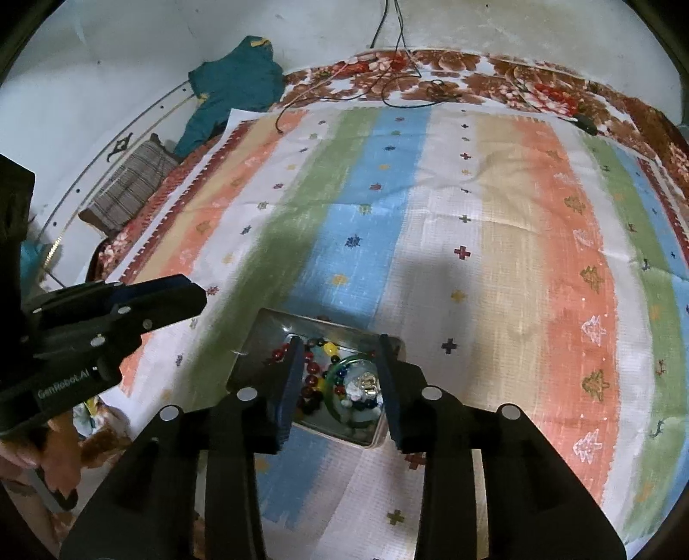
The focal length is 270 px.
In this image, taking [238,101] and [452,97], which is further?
[238,101]

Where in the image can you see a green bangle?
[330, 379]

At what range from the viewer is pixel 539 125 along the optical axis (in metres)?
0.405

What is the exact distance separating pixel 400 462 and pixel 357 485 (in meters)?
0.045

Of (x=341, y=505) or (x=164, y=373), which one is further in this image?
(x=164, y=373)

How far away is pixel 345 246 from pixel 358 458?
0.257m

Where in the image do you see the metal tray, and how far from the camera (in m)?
[259, 340], 0.252 m

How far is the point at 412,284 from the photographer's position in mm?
294

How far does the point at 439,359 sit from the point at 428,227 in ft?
0.567

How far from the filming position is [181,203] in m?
0.567

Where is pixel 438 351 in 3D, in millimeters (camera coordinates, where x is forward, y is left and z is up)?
(247, -94, -69)

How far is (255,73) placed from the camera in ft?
2.437

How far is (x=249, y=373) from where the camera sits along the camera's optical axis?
0.780 feet

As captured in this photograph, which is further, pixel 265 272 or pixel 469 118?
pixel 469 118

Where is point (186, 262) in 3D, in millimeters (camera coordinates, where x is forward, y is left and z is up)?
(424, 288, 35)

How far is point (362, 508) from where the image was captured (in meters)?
0.171

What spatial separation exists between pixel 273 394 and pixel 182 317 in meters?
0.076

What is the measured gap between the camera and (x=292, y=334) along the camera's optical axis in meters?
0.295

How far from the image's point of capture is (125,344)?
7.9 centimetres

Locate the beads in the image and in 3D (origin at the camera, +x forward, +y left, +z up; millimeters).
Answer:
(312, 368), at (259, 32, -89)
